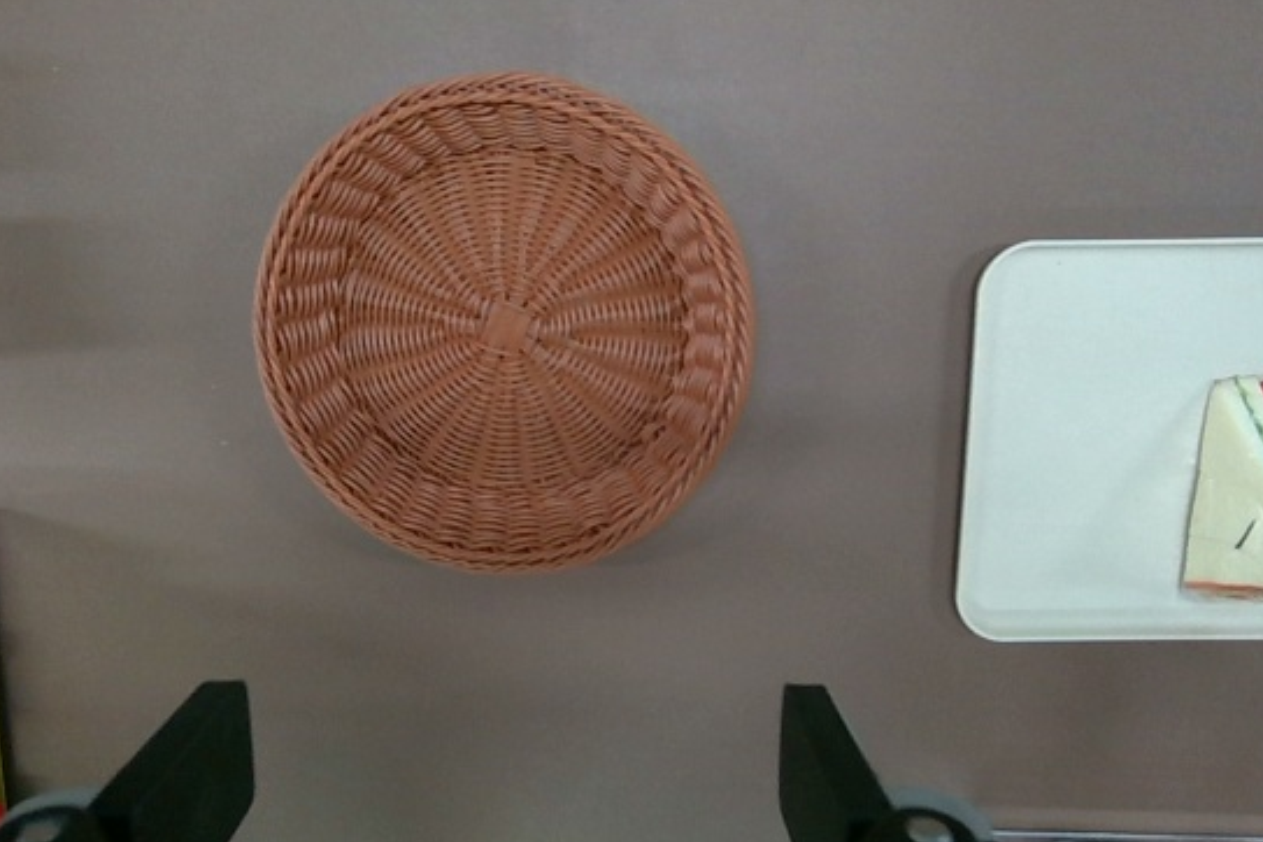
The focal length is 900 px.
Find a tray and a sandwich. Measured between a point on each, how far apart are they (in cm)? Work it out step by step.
Tray: at (1071, 443), depth ≈ 58.0 cm
Sandwich: at (1257, 494), depth ≈ 53.9 cm
Offset across the image ≈ 9.5 cm
Depth offset = 58.0 - 53.9 = 4.1 cm
Total distance = √(offset across the image² + depth offset²) = √(9.5² + 4.1²) = 10.3 cm
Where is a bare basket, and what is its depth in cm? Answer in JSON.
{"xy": [508, 324], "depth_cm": 56.8}
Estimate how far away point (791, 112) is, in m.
0.548
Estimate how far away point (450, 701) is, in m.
0.635
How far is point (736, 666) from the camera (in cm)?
62.2
